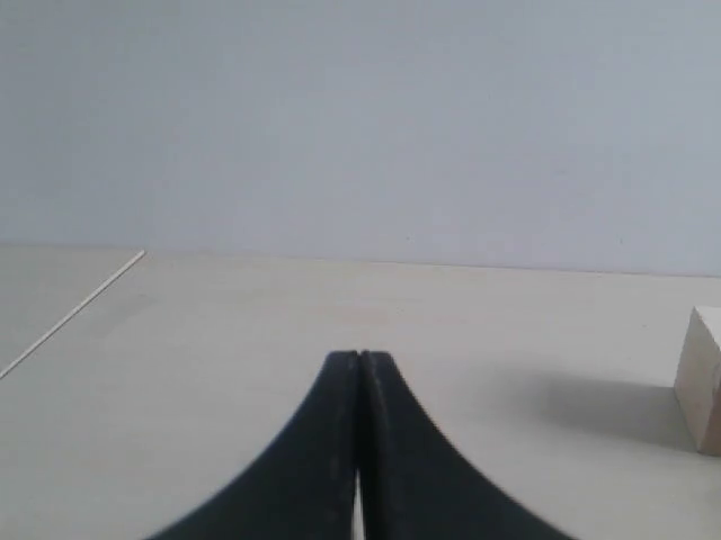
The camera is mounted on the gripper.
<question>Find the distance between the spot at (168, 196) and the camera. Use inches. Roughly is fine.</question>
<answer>27 inches</answer>
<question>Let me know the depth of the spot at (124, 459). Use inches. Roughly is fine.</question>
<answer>16 inches</answer>
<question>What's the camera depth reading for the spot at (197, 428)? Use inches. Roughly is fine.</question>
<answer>17 inches</answer>
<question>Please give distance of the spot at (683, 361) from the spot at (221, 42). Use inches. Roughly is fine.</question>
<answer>21 inches</answer>
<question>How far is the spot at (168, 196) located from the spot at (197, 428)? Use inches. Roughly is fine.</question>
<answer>14 inches</answer>
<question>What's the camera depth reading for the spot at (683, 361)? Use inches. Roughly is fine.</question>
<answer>18 inches</answer>
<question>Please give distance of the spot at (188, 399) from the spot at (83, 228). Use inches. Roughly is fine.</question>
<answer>15 inches</answer>
